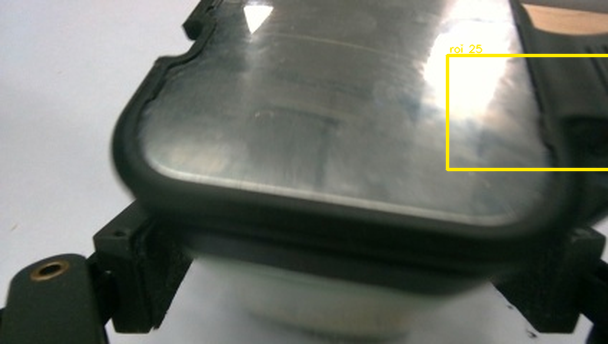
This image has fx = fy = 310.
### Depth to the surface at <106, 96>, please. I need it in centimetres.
18.3 cm.

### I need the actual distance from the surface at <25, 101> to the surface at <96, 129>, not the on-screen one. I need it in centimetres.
6.2 cm.

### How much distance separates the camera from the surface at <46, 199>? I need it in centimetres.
14.3 cm.

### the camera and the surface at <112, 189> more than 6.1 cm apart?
Yes.

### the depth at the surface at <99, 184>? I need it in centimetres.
14.6 cm.

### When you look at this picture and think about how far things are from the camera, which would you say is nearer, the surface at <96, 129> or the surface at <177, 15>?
The surface at <96, 129>.

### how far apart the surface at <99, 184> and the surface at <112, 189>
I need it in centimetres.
0.8 cm.

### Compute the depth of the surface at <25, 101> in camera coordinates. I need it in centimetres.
18.6 cm.

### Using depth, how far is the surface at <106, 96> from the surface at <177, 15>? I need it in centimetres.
9.4 cm.

